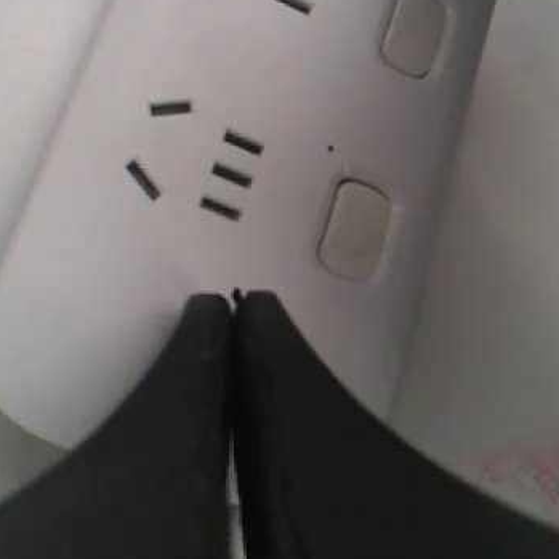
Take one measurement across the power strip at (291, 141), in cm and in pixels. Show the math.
Physical size: about 7.4 cm
Endpoints: (79, 86), (444, 181)
Size in pixels = sqrt((444 - 79)^2 + (181 - 86)^2) = 377 px
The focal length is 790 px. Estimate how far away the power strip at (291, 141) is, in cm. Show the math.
Distance = focal length * physical size / size in pixels = 790 * 7.4 / 377 = 15.5 cm
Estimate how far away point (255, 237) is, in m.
0.143
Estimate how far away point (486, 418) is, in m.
0.175
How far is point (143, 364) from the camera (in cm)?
13.2
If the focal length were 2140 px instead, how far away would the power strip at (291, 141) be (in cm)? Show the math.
Distance = focal length * physical size / size in pixels = 2140 * 7.4 / 377 = 42.0 cm
